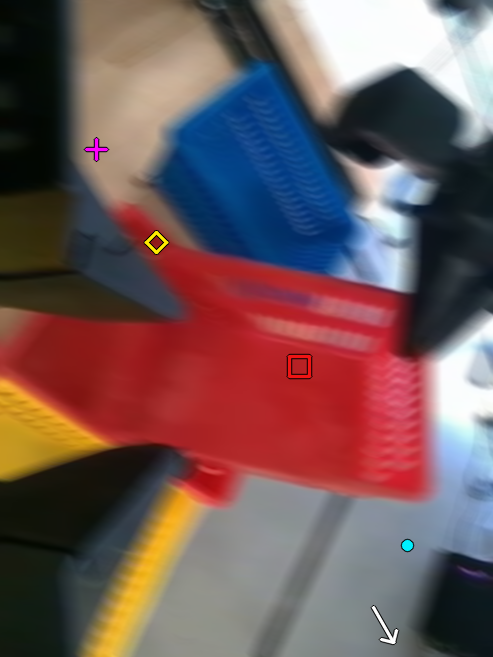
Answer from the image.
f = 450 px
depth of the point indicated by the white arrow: 2101 mm
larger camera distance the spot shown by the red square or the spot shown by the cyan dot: the spot shown by the cyan dot
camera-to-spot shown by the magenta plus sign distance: 450 mm
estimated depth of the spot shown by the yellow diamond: 313 mm
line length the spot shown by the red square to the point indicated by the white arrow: 2421 mm
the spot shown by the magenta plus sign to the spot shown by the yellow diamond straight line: 201 mm
